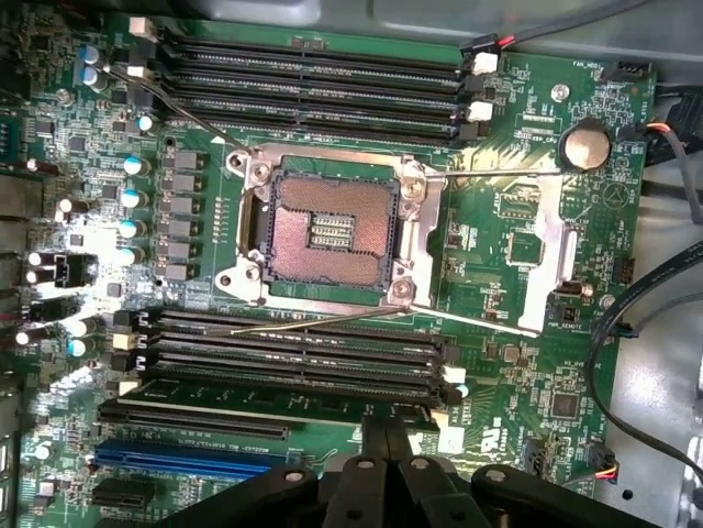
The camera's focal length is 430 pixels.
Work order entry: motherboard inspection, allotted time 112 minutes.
Operator: Is distance camera to point (324,79) smaller than 30cm? Yes or no?
Robot: yes
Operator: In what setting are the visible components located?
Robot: Inside an open computer case
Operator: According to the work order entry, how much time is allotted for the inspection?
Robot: 112 minutes
Operator: For the log: distance between the empty CPU socket at pixel (328,227) and point (44,475)? Report lengths in centimetres.
Robot: It comes to 18.8cm.
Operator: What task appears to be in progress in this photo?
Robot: Robotic computer assembly or servicing
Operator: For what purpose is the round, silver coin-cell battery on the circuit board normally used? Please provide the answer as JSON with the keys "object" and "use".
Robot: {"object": "coin-cell battery", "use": "keeping the clock and firmware settings powered when the computer is off"}
